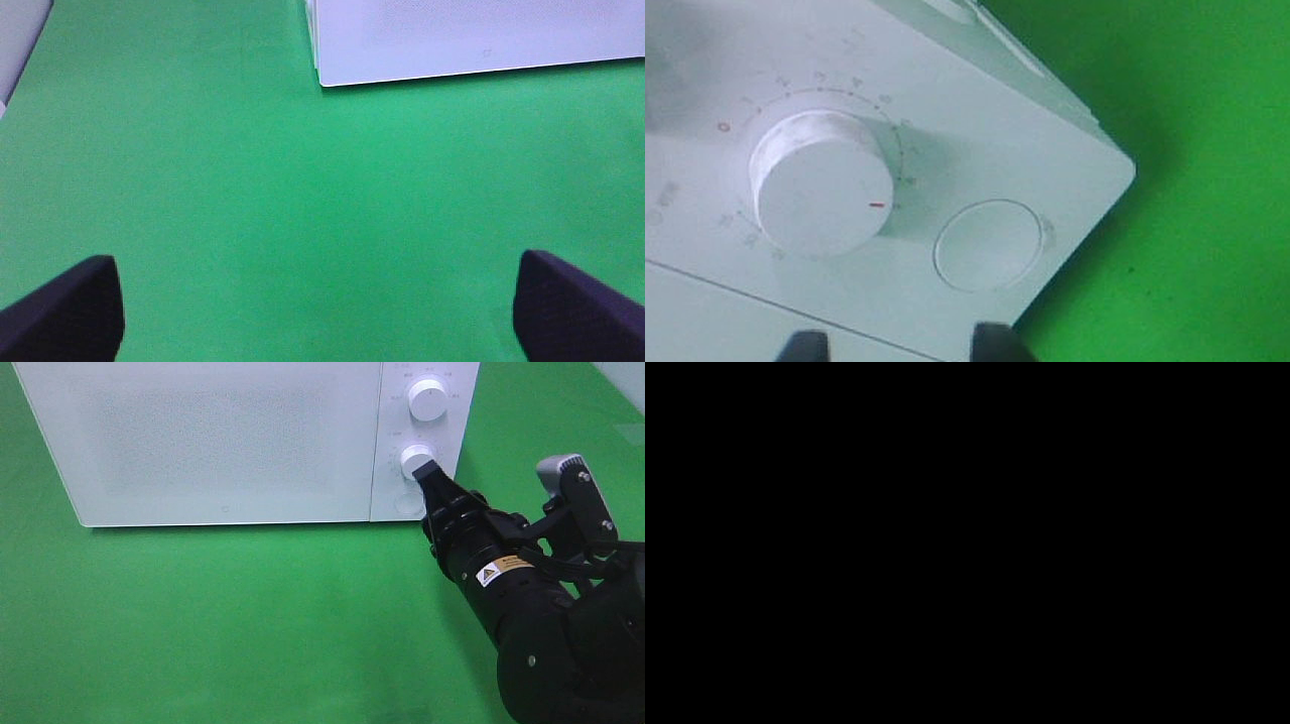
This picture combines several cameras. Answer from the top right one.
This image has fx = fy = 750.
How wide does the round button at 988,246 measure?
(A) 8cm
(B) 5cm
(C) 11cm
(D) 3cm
(D)
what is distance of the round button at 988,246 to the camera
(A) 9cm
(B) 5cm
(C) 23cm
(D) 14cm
(C)
